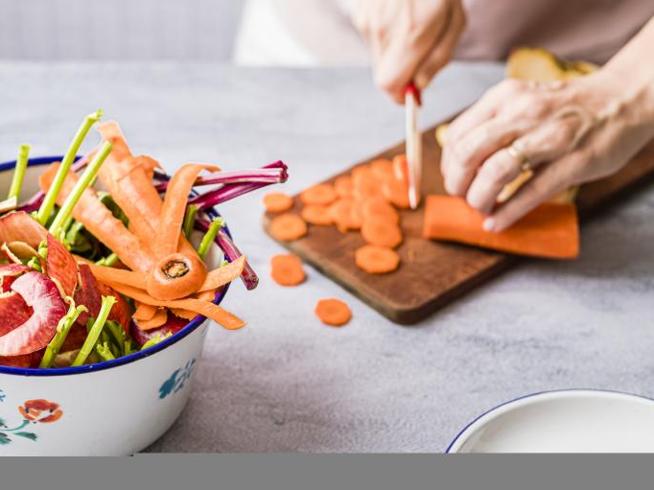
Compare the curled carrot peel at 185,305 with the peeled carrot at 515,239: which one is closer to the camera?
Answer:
The curled carrot peel
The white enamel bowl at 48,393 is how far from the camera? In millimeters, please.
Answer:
Roughly 630mm
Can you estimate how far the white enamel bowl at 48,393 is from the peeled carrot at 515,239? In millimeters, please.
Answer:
Roughly 374mm
